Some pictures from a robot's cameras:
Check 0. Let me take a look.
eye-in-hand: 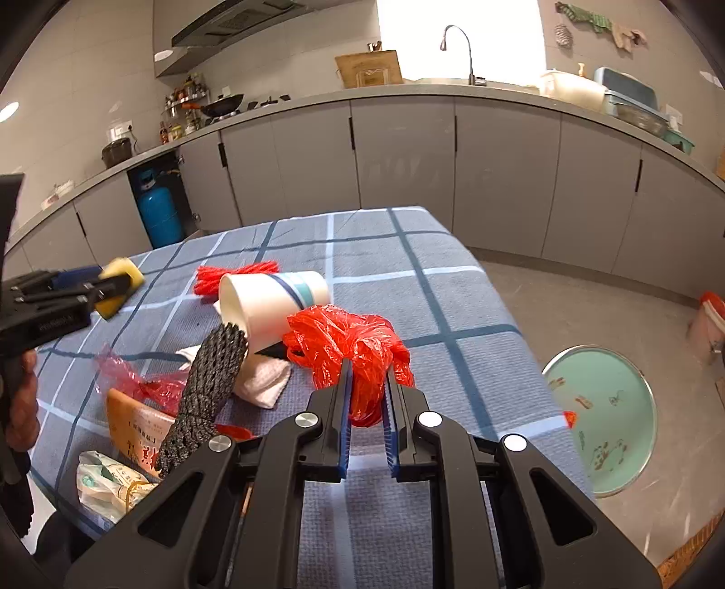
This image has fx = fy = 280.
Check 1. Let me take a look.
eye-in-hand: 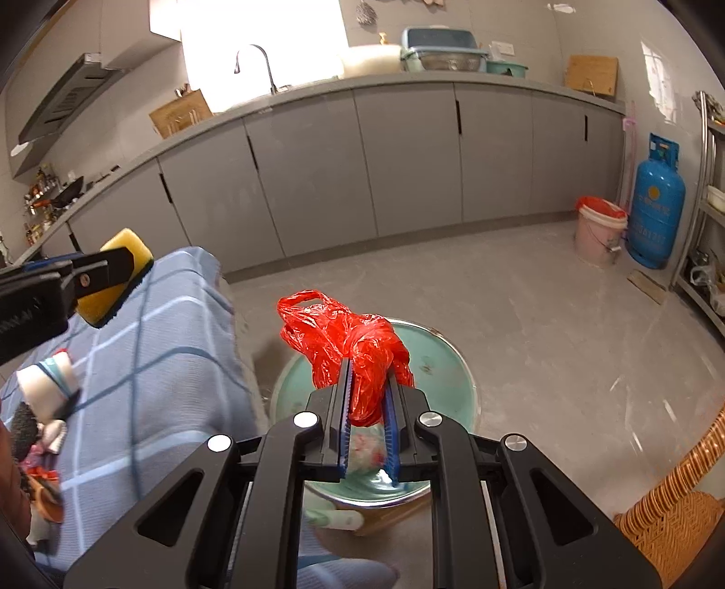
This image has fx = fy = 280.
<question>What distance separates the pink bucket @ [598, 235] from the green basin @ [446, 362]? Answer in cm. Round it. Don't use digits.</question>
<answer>one hundred twelve centimetres</answer>
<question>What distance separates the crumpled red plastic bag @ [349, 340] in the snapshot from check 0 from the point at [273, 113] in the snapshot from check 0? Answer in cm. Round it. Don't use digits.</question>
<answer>one hundred thirty-nine centimetres</answer>
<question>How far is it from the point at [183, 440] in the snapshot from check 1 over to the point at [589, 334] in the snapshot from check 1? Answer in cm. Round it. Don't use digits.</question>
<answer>one hundred five centimetres</answer>
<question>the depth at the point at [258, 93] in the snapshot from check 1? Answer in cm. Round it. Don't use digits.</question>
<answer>one hundred eighteen centimetres</answer>
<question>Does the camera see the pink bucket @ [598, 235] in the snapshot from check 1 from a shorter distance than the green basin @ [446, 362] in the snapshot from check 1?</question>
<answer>no</answer>
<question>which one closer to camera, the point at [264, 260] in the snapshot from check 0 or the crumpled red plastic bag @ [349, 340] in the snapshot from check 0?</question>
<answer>the crumpled red plastic bag @ [349, 340] in the snapshot from check 0</answer>
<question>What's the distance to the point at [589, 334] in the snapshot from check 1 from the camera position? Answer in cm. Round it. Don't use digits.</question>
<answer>seventy-one centimetres</answer>
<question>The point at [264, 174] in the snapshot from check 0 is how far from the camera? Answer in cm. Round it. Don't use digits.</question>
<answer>one hundred thirty-three centimetres</answer>
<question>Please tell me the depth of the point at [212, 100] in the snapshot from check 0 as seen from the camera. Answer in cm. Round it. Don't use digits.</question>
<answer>one hundred sixty-five centimetres</answer>
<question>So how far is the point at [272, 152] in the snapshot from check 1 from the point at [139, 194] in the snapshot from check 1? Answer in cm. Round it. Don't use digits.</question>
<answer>sixty-eight centimetres</answer>
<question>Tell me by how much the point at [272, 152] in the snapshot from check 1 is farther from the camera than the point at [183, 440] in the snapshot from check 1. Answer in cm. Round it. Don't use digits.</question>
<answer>seventy-nine centimetres</answer>
